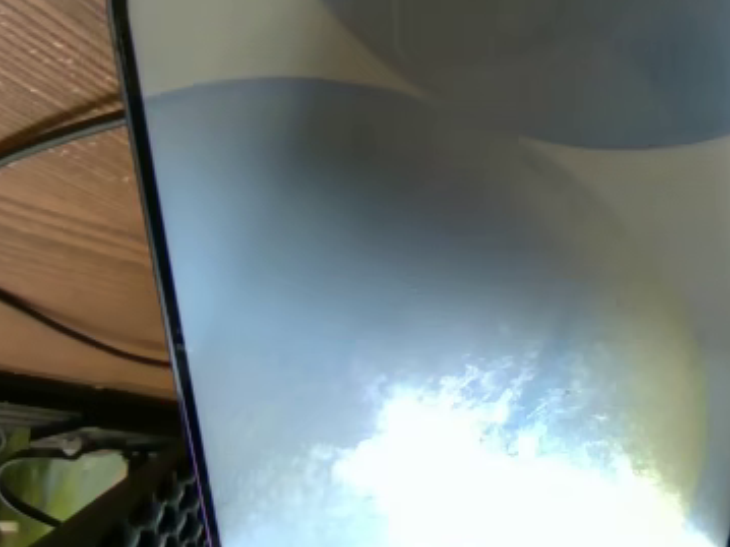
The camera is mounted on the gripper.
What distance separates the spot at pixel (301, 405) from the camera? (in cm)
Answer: 8.4 cm.
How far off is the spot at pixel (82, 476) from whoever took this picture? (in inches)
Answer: 19.8 in.
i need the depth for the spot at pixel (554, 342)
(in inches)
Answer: 3.0 in.
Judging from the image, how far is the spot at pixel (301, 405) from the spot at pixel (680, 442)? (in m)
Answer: 0.047 m.
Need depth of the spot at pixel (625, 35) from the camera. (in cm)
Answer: 5.8 cm.
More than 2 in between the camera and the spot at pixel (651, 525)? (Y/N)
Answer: Y.
